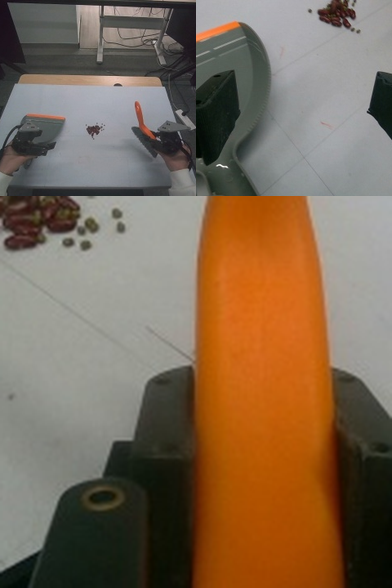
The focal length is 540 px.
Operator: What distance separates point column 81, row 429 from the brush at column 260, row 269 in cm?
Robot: Point column 81, row 429 and the brush at column 260, row 269 sit about 13.3 centimeters from each other.
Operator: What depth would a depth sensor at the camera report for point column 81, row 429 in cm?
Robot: In this image, the depth of point column 81, row 429 is roughly 21.3 centimeters.
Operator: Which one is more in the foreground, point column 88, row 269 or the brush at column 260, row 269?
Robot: Point column 88, row 269 and the brush at column 260, row 269 differ in depth, and the closer of them is the brush at column 260, row 269.
